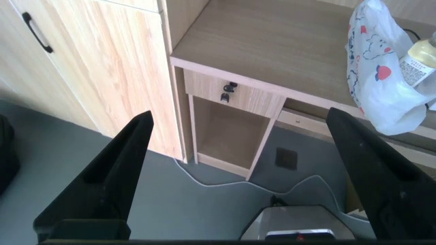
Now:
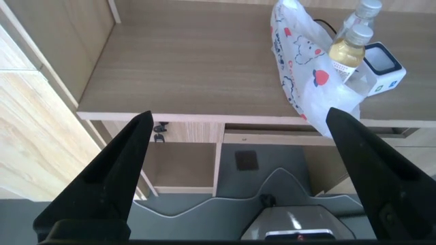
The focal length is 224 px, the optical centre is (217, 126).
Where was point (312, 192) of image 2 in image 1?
[345, 209]
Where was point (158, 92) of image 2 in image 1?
[237, 57]
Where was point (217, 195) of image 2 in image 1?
[250, 180]
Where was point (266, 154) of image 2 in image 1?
[307, 158]
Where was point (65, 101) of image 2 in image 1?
[166, 45]
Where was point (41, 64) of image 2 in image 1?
[162, 9]
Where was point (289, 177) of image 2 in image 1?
[324, 187]
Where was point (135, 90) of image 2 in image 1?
[218, 51]
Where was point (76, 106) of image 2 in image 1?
[170, 52]
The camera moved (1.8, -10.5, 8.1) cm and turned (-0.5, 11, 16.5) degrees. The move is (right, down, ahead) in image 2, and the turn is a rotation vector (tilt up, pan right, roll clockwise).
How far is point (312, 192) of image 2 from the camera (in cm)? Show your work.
Match in image 1: (345, 209)
Lens distortion: small
Corrected for the turn = (345, 209) rotated by (0.5, -11, -16.5) degrees = (309, 169)
Disparity in y = 169 - 192 = -23 px
Pixels from centre = 169 - 126 = 43 px
Depth = (focal length * move down - pixels from centre * move ahead) / disparity = (224 * (-10.5) - 43 * 8.1) / (-23) = (-2352 - 348.3) / (-23) = -2700.3 / (-23) = 117.4 cm
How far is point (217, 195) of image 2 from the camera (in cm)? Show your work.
Match in image 1: (250, 180)
Lens distortion: small
Corrected for the turn = (250, 180) rotated by (0.5, -11, -16.5) degrees = (221, 172)
Disparity in y = 172 - 195 = -23 px
Pixels from centre = 172 - 126 = 46 px
Depth = (focal length * move down - pixels from centre * move ahead) / disparity = (224 * (-10.5) - 46 * 8.1) / (-23) = (-2352 - 372.6) / (-23) = -2724.6 / (-23) = 118.5 cm
